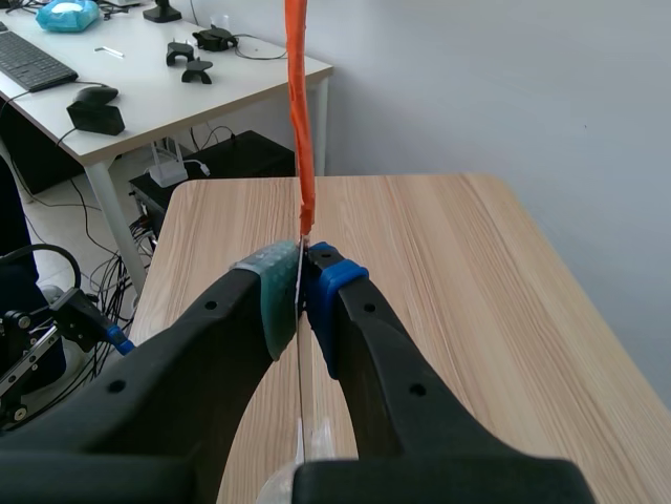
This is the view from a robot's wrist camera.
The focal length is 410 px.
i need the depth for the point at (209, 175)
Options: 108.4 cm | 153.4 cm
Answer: 153.4 cm
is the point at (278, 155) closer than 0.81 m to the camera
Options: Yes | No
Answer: No
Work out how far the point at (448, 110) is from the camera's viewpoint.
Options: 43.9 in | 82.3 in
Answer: 43.9 in
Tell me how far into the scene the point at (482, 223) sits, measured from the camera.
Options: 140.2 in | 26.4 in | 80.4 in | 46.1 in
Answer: 26.4 in
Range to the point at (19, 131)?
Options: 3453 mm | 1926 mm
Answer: 1926 mm
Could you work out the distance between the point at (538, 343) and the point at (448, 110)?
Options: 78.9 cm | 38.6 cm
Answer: 78.9 cm
